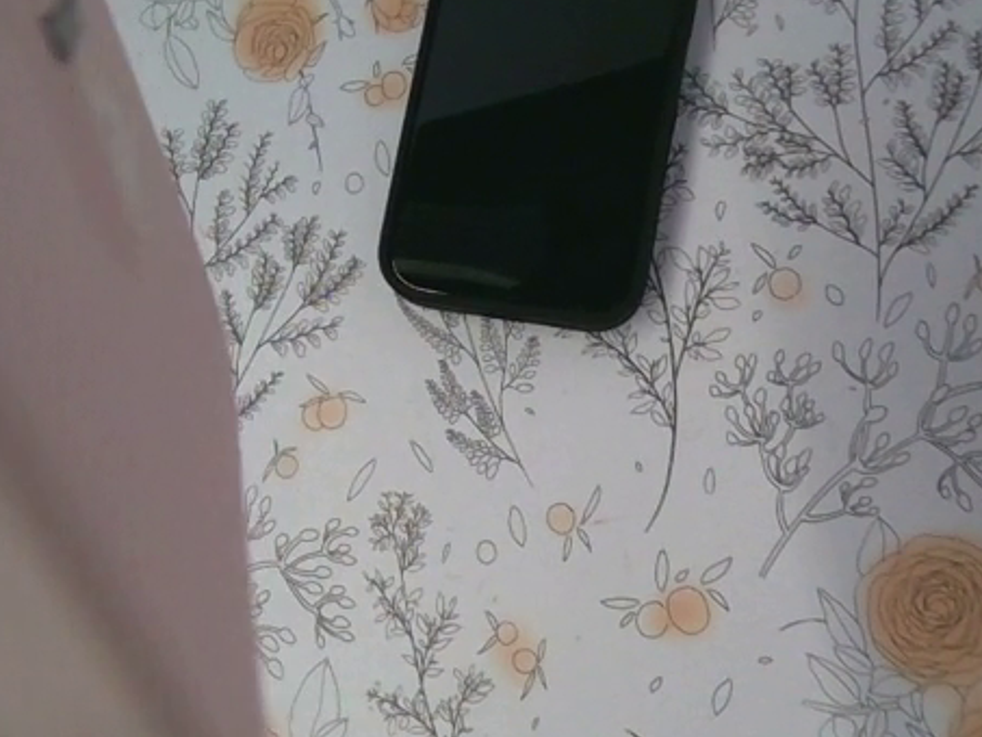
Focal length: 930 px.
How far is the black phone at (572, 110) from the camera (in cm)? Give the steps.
Real size ≈ 7.6 cm
Edge pixels: (412, 82), (670, 128)
Size in pixels = √((670 - 412)² + (128 - 82)²) = 262 px
Distance from the camera = focal length · real size / size in pixels = 930 · 7.6 / 262 = 27.0 cm
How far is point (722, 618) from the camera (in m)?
0.250
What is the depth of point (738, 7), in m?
0.268
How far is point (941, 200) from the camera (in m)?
0.255
